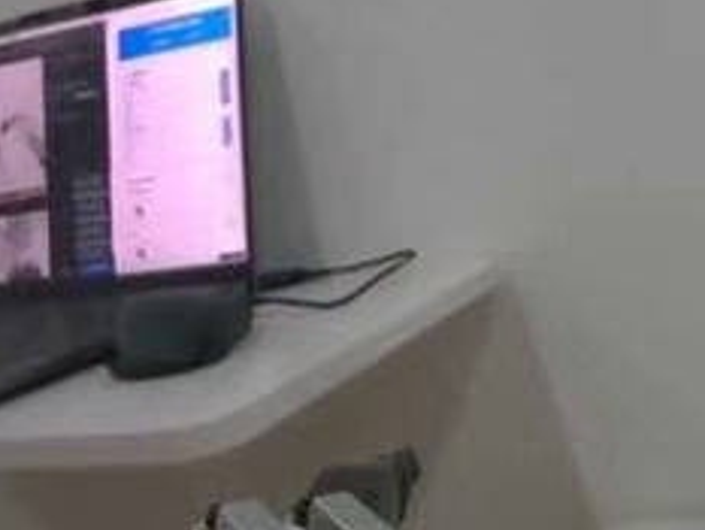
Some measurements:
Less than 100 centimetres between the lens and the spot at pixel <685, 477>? Yes
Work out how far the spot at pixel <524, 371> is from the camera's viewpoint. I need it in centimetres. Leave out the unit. 76.9
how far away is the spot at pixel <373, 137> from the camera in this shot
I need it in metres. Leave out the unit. 0.801
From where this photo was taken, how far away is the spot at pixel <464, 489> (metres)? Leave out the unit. 0.820
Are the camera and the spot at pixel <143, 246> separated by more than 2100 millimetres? No
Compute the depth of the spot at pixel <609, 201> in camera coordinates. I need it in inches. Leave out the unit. 27.8
